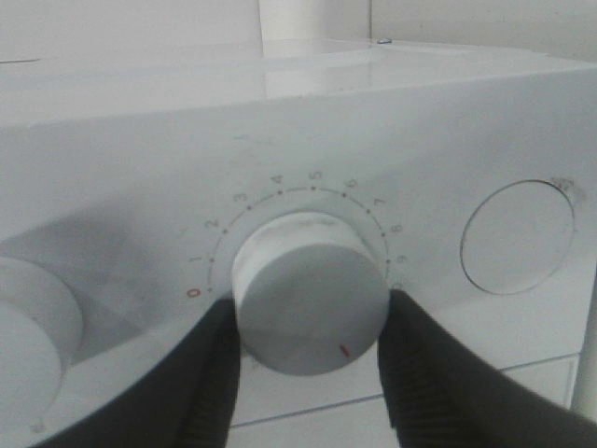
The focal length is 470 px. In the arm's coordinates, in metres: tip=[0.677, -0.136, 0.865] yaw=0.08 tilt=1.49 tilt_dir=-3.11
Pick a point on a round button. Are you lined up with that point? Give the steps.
Round button: at (518, 238)
Spot straight below the gripper: (300, 328)
Offset right in the image ≈ -0.011 m, after correcting for the viewing angle (in raw pixels, the point is right of the landing spot)
Offset up in the image ≈ 0.019 m
Image right, in the arm's axes = (cos(yaw), sin(yaw)) = (cos(0.08), sin(0.08)) = (0.997, 0.080)
Image up, in the arm's axes = (-sin(yaw), cos(yaw)) = (-0.080, 0.997)
Move = offset right × image right + offset up × image up = -0.011 × (0.997, 0.080) + 0.019 × (-0.080, 0.997) = (-0.012, 0.018) m
Goal = tip + move = (0.677, -0.136) + (-0.012, 0.018) = (0.665, -0.118) m
Length of the move = √((-0.012)² + 0.018²) = 0.022 m
Lined up (within 0.02 m)? 0.022 ≥ 0.02, so no
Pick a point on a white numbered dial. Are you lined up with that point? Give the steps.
White numbered dial: at (308, 285)
Spot straight below the gripper: (300, 328)
Offset right in the image ≈ 0.010 m
Offset up in the image ≈ 0.017 m
Image right, in the arm's axes = (cos(yaw), sin(yaw)) = (cos(0.08), sin(0.08)) = (0.997, 0.080)
Image up, in the arm's axes = (-sin(yaw), cos(yaw)) = (-0.080, 0.997)
Move = offset right × image right + offset up × image up = 0.010 × (0.997, 0.080) + 0.017 × (-0.080, 0.997) = (0.009, 0.018) m
Goal = tip + move = (0.677, -0.136) + (0.009, 0.018) = (0.686, -0.118) m
Length of the move = √(0.009² + 0.018²) = 0.02012 m
Lined up (within 0.02 m)? 0.02012 ≥ 0.02, so no
